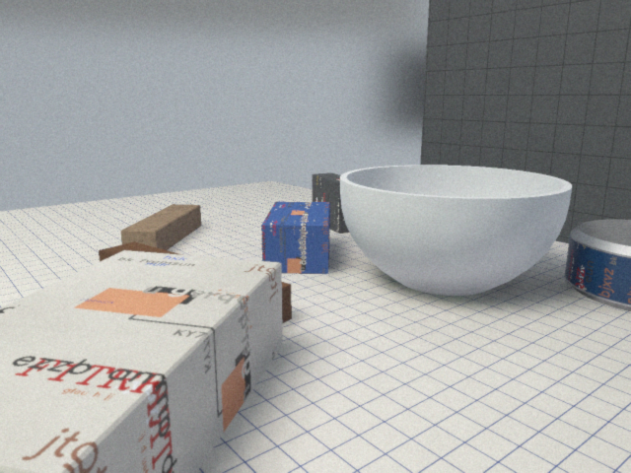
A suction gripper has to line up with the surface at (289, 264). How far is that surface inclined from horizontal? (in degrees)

90

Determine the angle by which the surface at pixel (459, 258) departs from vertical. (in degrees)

25

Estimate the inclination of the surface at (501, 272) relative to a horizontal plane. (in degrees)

53

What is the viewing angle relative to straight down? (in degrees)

75

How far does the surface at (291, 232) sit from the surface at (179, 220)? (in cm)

12.2

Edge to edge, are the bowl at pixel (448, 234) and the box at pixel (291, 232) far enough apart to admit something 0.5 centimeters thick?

Yes

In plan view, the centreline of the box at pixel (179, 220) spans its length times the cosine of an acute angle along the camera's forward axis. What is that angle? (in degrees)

7

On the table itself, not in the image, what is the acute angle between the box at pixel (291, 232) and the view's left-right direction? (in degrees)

88

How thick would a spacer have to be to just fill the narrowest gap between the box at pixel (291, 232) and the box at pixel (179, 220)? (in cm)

7.5

